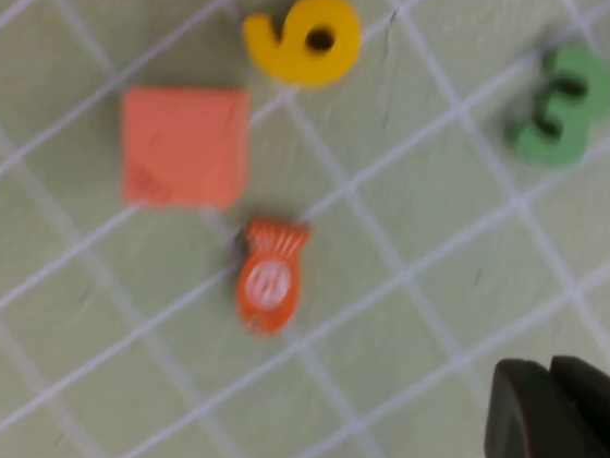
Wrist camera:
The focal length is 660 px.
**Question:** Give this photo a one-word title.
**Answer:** Toys

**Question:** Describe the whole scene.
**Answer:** Several small, colourful objects lie spread out on a pale greenish tiled surface with light grout lines. There is a yellow piece shaped like a 6 or 9, a green piece shaped like a 3, a reddish-orange square block and an orange fish-shaped piece. The picture is a bit blurry, and something dark pokes in at the bottom right corner.

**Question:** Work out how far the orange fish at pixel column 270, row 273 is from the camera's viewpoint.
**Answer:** Around 24.1 cm.

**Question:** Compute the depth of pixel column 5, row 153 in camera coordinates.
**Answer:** It's 25.4 cm away.

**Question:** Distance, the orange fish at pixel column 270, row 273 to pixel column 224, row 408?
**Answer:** It comes to 6.4 cm.

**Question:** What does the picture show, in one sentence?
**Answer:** A blurry view of a tiled surface with two number-shaped pieces, a reddish-orange square block and an orange fish-shaped piece on it.

